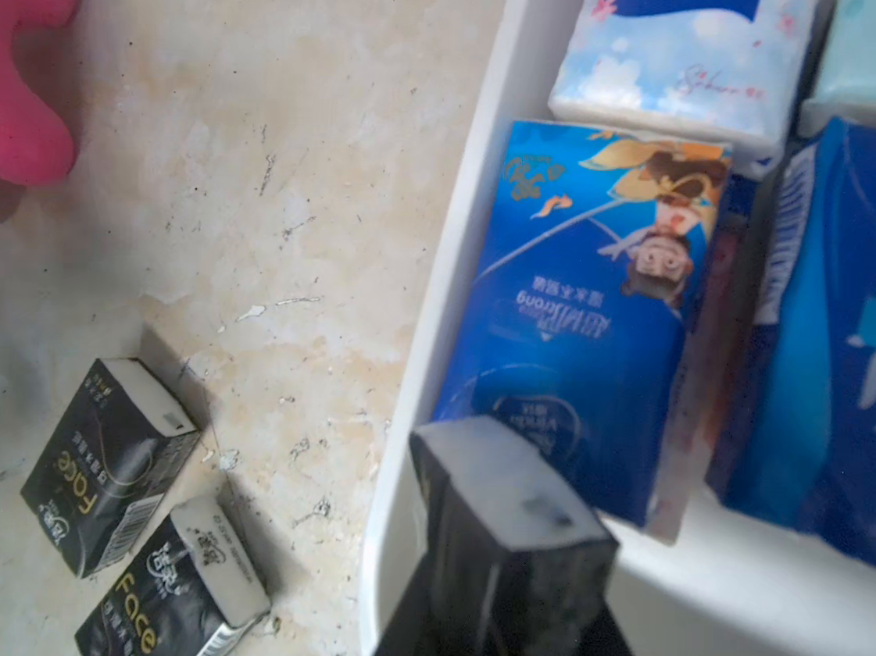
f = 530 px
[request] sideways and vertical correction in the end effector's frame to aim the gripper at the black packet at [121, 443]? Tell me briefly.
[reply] Go 132 mm to the left and 47 mm down.
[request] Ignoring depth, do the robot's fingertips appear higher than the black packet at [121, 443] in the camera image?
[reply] No.
